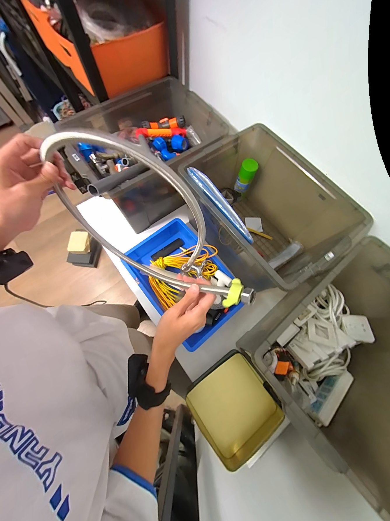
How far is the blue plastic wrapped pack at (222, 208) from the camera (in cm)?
51.4
